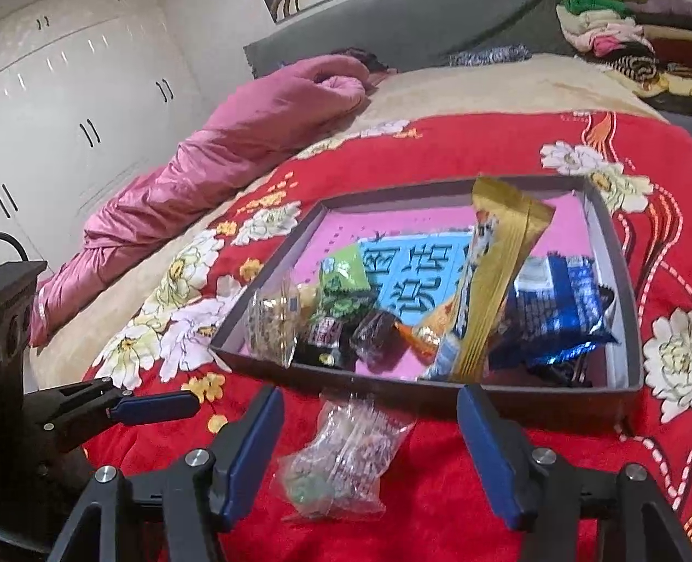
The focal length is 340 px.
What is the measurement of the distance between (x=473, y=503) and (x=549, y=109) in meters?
0.710

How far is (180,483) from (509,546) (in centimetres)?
14.2

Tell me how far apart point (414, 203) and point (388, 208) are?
31 millimetres

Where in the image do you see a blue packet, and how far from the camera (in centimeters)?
[557,308], 14.5 centimeters

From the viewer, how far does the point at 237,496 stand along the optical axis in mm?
66

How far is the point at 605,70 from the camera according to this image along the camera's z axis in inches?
34.48

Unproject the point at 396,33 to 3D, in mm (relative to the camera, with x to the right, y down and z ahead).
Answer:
(266, -1497, 1600)

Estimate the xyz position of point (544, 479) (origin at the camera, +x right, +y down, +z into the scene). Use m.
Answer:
(0.046, 0.046, 0.058)

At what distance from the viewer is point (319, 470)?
5.51 inches

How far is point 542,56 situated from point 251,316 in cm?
191.0

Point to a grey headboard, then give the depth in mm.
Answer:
(405, 30), 1568 mm

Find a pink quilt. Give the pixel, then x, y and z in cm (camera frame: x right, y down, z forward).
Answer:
(224, 161), at (-30.1, -29.6, 75.2)

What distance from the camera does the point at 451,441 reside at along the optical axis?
6.14 inches

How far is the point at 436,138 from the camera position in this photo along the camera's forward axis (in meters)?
0.516

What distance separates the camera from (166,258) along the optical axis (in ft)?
2.097

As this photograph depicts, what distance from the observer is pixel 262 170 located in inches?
31.74

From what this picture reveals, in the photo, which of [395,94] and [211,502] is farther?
[395,94]

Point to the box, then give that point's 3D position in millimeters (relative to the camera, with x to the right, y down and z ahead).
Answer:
(568, 406), at (108, 60, 129)

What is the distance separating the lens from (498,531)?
11.2 cm

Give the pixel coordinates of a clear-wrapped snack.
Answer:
(344, 461)

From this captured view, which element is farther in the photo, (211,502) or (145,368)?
(145,368)

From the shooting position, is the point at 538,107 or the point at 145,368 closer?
the point at 145,368
